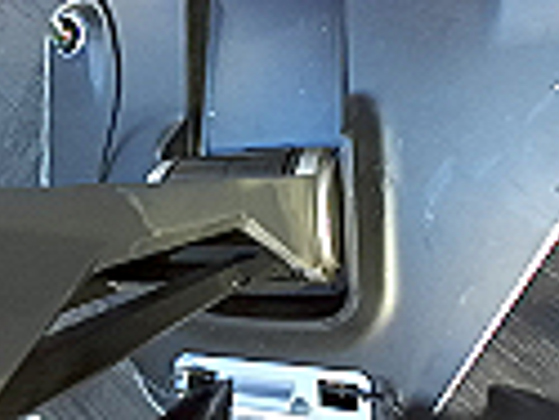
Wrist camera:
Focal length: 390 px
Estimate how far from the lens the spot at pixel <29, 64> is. 903mm
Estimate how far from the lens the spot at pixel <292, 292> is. 438mm
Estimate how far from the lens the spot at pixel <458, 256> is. 356mm
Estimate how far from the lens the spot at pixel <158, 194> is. 177mm
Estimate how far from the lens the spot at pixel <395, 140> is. 379mm
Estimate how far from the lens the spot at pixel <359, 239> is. 385mm
